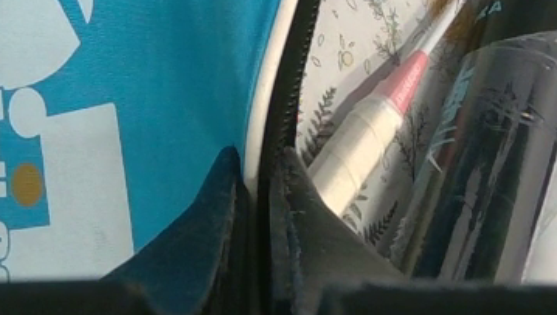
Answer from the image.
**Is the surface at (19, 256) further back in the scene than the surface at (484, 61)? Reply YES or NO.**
NO

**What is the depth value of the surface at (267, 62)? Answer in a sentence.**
Seen from the camera, the surface at (267, 62) lies at a depth of 0.128 m.

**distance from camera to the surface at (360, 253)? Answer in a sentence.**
The surface at (360, 253) is at a depth of 0.090 m.

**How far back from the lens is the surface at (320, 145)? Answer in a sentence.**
The distance from the camera to the surface at (320, 145) is 0.339 m.

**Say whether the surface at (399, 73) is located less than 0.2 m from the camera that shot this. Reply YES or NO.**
NO

